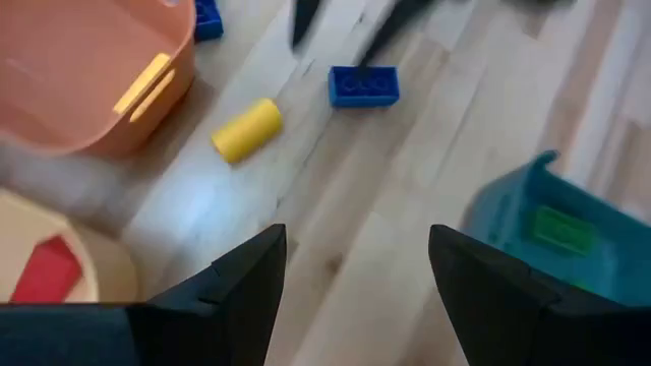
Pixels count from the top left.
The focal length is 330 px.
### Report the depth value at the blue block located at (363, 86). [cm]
The camera is 31.3 cm from the blue block located at (363, 86).

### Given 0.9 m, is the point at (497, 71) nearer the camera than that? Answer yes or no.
Yes

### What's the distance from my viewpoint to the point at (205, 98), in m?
The camera is 0.296 m from the point at (205, 98).

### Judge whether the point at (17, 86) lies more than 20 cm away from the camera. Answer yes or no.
Yes

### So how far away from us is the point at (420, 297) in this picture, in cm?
The point at (420, 297) sits about 30.8 cm away.

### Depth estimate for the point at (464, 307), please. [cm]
Roughly 8.5 cm from the viewpoint.

